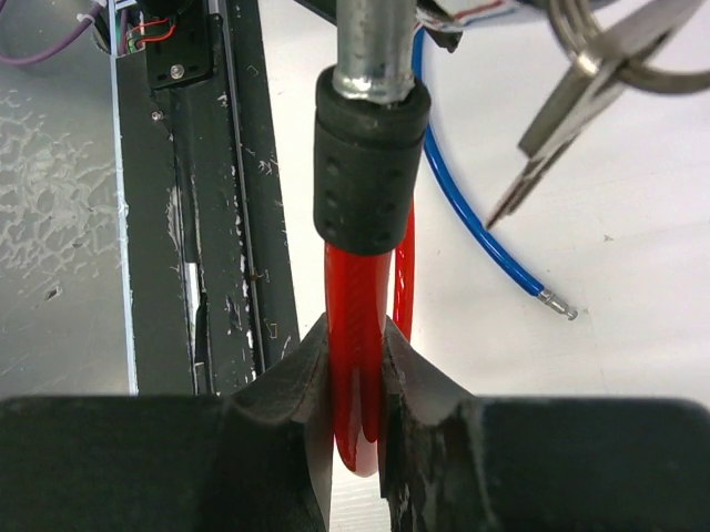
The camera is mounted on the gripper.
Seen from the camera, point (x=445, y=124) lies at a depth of 385 mm.
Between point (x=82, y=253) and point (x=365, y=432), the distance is 436 mm.
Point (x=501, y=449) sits 32 mm from the camera.
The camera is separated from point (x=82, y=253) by 439 mm.
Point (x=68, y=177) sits 454 mm from the camera.
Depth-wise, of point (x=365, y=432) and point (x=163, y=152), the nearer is point (x=365, y=432).
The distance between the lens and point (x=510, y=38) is 384 mm.
